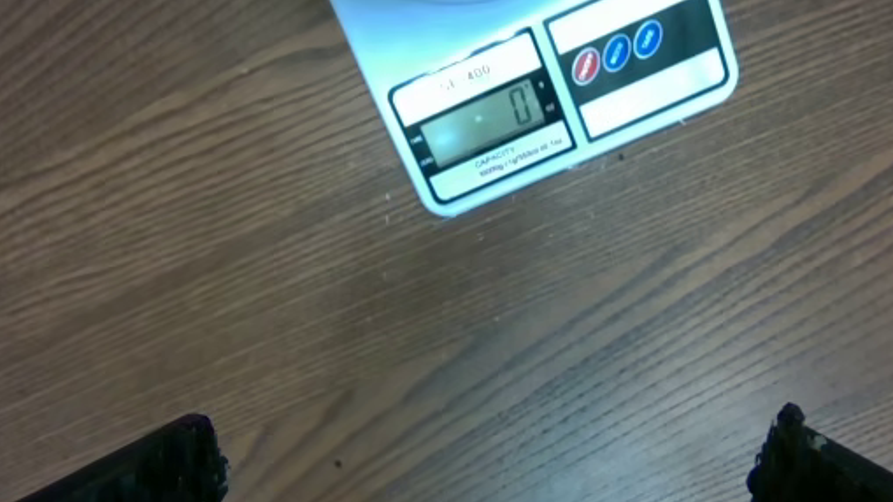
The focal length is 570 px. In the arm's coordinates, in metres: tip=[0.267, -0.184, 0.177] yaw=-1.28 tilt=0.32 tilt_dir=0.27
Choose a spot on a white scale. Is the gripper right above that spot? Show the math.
White scale: at (535, 62)
Going straight down, the gripper lands at: (496, 263)
Gap right in the image ≈ 0.016 m
Gap up in the image ≈ 0.091 m
Image right, in the arm's axes = (cos(yaw), sin(yaw)) = (cos(-1.28), sin(-1.28)) = (0.287, -0.958)
Image up, in the arm's axes = (-sin(yaw), cos(yaw)) = (0.958, 0.287)
Move = gap right * image right + gap up * image up = 0.016 * (0.287, -0.958) + 0.091 * (0.958, 0.287) = (0.092, 0.011) m
Goal = tip + move = (0.267, -0.184) + (0.092, 0.011) = (0.359, -0.173) m
Distance to move = sqrt(0.092^2 + 0.011^2) = 0.093 m
Lined up (within 0.02 m)? 0.093 >= 0.02, so no
